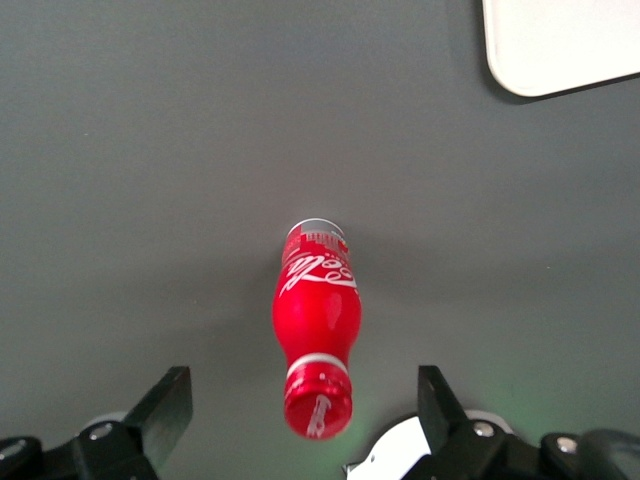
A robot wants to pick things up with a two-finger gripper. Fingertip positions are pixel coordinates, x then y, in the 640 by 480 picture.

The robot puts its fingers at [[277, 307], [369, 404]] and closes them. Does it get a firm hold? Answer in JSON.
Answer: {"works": true}

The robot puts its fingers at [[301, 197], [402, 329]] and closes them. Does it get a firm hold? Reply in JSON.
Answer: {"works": false, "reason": "misses"}

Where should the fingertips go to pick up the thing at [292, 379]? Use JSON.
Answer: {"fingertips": [[261, 352], [369, 348]]}

